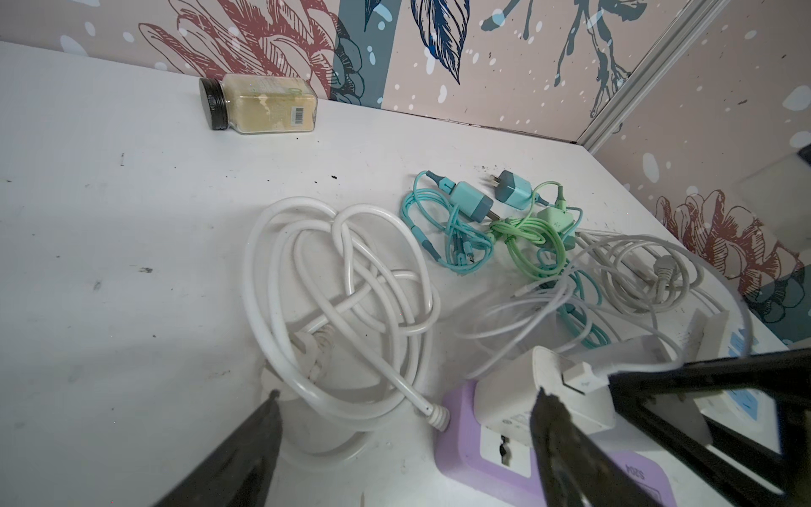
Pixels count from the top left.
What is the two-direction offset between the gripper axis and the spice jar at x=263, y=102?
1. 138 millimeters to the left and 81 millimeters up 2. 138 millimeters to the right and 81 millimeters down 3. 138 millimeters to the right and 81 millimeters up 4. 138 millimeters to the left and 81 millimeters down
1. 138 millimeters to the left and 81 millimeters up
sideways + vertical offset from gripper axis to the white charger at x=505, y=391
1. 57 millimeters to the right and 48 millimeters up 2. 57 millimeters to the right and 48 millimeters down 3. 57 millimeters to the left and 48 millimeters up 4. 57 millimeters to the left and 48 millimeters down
2. 57 millimeters to the right and 48 millimeters down
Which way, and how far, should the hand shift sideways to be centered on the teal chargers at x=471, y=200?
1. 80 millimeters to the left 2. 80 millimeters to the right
2. 80 millimeters to the right
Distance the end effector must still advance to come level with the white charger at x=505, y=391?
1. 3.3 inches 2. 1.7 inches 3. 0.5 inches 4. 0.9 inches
2. 1.7 inches
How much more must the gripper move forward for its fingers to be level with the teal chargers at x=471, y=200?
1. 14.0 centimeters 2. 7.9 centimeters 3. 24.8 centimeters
3. 24.8 centimeters
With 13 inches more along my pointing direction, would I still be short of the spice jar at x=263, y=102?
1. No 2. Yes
1. No
